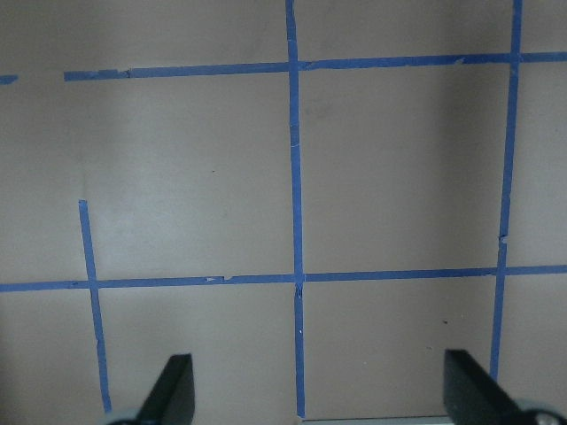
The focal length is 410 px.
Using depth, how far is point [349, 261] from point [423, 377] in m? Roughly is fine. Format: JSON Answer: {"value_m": 0.18}
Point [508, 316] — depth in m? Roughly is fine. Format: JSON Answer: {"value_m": 0.49}
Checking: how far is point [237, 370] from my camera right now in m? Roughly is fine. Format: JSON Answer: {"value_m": 0.51}
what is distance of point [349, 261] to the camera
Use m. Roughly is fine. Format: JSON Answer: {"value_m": 0.48}
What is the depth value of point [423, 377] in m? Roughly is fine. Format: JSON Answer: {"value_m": 0.51}
